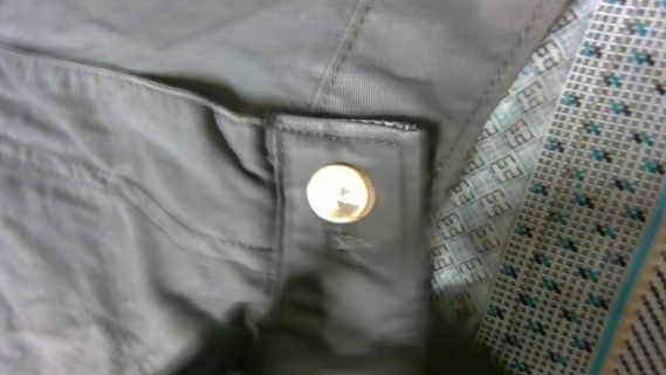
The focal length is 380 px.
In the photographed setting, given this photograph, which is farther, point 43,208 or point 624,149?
point 43,208

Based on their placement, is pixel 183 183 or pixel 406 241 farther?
pixel 183 183

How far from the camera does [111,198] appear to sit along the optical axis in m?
0.142

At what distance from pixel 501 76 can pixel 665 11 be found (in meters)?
0.031

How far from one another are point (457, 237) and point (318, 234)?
35 millimetres

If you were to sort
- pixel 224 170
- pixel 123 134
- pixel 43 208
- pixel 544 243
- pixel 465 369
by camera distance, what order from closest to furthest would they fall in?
pixel 465 369 → pixel 544 243 → pixel 224 170 → pixel 123 134 → pixel 43 208

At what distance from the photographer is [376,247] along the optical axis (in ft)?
0.312

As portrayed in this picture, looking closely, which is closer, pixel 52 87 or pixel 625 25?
pixel 625 25

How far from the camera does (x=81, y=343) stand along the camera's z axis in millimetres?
146

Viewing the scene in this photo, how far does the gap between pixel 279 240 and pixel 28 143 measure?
5.17 inches

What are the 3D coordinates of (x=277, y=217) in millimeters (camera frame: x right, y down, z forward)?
(-15, 8, 104)

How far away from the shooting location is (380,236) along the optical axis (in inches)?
3.74

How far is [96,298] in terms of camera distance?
0.144m

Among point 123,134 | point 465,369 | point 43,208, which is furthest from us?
point 43,208

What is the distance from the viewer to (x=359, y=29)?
0.103 m

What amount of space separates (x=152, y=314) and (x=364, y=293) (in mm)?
83

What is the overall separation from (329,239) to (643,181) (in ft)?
0.228

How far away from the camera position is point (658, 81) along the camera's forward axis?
0.076 m

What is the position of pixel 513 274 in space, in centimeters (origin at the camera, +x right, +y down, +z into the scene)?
(4.2, 2.1, 8.9)

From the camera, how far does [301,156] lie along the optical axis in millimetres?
101

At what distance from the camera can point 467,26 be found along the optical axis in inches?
3.58

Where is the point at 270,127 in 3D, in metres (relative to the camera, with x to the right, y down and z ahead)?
(-0.017, -0.017, 0.105)

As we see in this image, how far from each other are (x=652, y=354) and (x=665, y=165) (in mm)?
39
